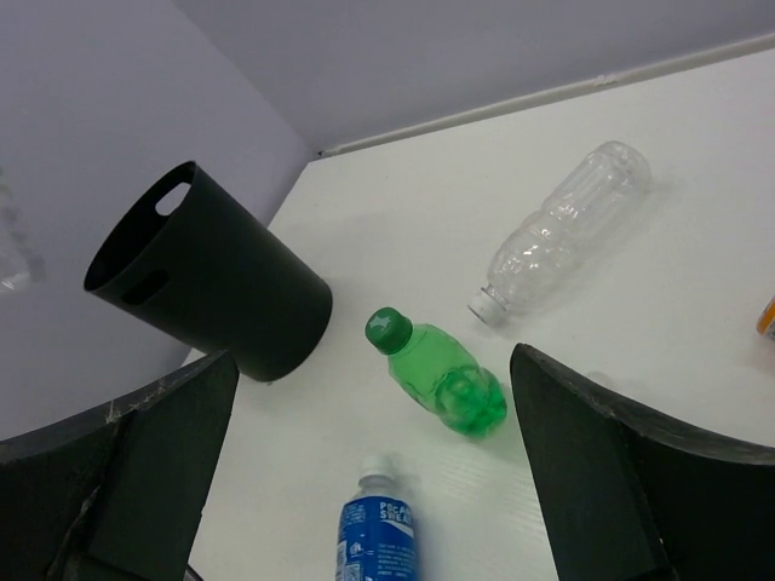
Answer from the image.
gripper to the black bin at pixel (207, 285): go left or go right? Left
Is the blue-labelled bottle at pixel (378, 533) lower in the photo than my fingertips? Yes
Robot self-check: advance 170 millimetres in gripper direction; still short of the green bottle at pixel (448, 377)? No
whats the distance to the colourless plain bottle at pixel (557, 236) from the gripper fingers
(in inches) About 13 inches
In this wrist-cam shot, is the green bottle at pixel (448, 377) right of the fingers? Yes
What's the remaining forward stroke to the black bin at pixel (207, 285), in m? About 0.27 metres
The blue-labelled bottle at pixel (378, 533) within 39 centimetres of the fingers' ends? Yes
